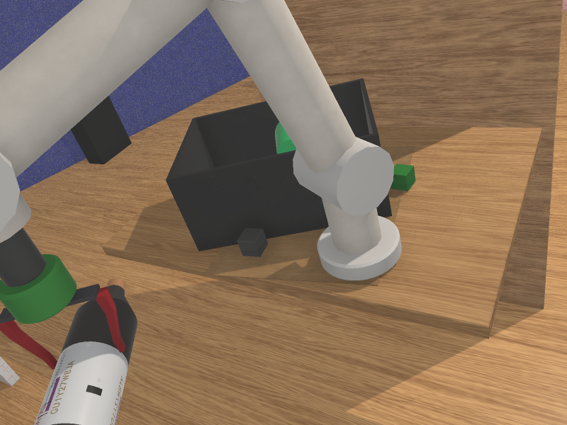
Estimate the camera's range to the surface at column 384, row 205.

Approx. 89.1cm

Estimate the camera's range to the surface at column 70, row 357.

Approx. 60.8cm

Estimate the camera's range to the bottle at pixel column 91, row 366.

Approx. 59.6cm

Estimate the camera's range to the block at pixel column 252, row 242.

Approx. 88.8cm

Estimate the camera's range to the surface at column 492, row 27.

Approx. 110.1cm

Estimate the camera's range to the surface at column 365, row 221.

Approx. 76.0cm

